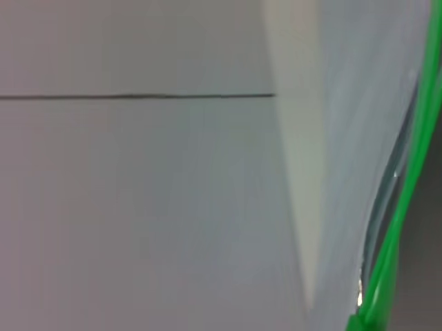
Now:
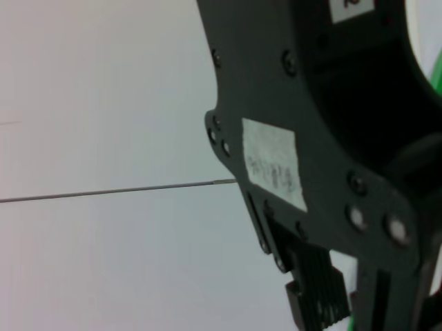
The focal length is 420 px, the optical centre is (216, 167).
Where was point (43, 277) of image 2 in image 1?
out of view
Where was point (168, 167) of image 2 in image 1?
[84, 71]
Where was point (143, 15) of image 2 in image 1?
out of view
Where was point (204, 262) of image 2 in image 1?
[120, 175]
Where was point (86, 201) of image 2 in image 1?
out of view
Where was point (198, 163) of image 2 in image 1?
[119, 69]
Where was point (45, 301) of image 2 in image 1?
out of view
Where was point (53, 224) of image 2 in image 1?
out of view
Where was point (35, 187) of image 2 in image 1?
out of view
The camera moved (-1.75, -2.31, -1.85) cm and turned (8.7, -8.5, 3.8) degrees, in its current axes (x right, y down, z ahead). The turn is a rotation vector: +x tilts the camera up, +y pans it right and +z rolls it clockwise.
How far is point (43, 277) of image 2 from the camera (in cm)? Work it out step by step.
Same point in image 1: out of view, so can't triangulate
Depth: about 43.8 cm
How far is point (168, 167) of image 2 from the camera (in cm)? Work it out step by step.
Same point in image 1: (84, 71)
Lens distortion: small
Corrected for the turn = (84, 71) rotated by (-8.7, 8.5, -3.8) degrees = (148, 145)
Disparity in y = 145 - 167 = -22 px
Pixels from centre = 145 - 167 = -22 px
Depth = (focal length * move down - pixels from centre * move ahead) / disparity = (420 * (-2.31) - (-22) * (-1.85)) / (-22) = (-970.2 - 40.7) / (-22) = -1010.9 / (-22) = 45.9 cm
